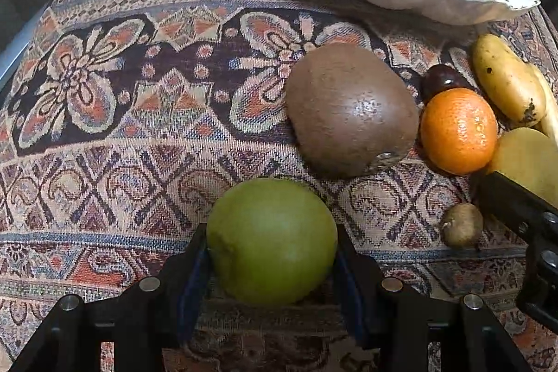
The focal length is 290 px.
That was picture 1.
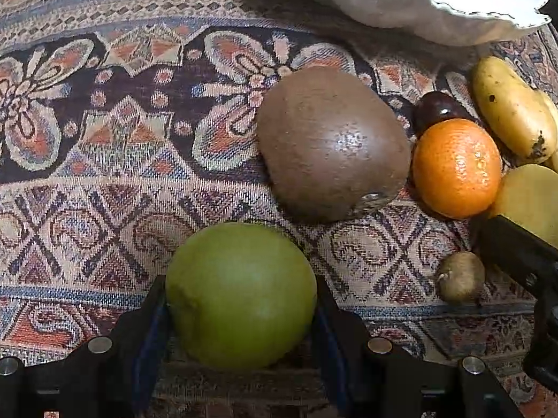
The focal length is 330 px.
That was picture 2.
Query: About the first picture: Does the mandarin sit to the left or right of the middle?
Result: right
